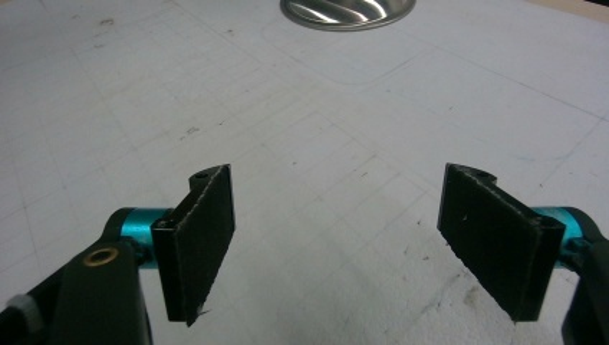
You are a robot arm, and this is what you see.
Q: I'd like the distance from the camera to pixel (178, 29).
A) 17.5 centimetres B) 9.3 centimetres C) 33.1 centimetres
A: C)
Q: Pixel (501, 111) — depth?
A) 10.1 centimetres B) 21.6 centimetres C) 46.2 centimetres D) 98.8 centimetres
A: B)
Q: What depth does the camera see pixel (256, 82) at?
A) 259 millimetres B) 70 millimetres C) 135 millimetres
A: A)
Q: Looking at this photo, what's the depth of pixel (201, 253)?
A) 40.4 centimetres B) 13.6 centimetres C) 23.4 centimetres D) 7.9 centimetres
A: D)
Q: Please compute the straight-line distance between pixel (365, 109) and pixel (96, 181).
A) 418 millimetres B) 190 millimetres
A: B)
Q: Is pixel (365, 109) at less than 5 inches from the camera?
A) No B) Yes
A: A)
